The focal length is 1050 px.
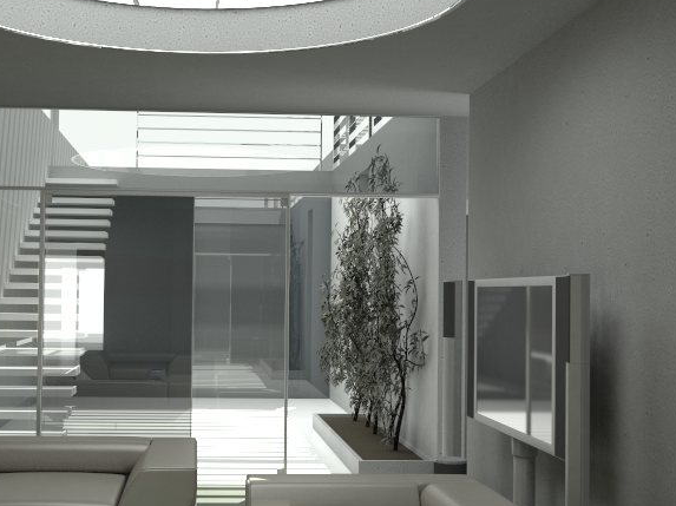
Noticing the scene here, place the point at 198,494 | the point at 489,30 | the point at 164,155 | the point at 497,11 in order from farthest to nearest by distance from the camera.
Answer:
the point at 164,155, the point at 198,494, the point at 489,30, the point at 497,11

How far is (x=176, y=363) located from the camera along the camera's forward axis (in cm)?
743

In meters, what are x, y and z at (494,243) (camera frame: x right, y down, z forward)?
(0.93, -0.06, 6.33)

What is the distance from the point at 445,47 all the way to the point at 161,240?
275 cm

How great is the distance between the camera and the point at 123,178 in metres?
7.47

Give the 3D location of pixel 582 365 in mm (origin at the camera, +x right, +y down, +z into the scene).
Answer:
(927, 428, 4081)

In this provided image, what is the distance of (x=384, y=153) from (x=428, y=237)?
0.79 m

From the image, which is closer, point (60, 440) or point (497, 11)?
point (497, 11)

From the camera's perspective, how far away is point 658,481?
4.10 meters

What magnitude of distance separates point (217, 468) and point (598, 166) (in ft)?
12.7

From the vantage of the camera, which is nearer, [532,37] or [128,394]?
[532,37]

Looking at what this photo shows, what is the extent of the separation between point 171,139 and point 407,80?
1.93 m

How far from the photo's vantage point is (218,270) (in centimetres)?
750

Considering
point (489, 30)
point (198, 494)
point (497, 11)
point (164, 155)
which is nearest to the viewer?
point (497, 11)

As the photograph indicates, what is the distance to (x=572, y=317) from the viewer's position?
13.4 feet

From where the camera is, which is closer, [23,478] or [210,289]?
[23,478]

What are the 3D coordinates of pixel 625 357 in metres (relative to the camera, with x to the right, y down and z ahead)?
(1.18, 0.43, 4.43)

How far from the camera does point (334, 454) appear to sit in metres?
8.98

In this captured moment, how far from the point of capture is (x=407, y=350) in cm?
881

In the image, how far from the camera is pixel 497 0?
15.7 ft

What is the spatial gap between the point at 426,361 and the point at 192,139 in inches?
96.7

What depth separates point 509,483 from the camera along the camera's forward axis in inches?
235

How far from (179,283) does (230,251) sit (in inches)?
17.0
